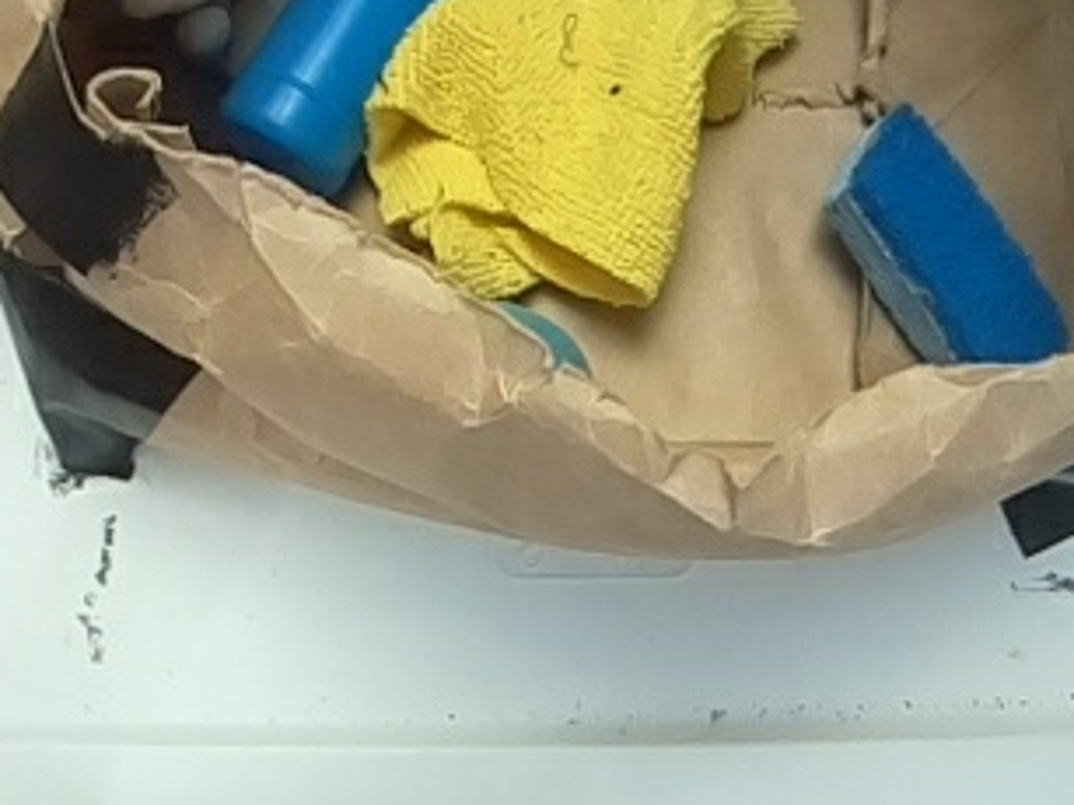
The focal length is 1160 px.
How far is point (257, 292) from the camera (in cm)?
16.3
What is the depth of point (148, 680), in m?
0.280
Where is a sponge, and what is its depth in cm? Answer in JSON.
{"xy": [956, 285], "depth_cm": 24.5}
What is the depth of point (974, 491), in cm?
16.4
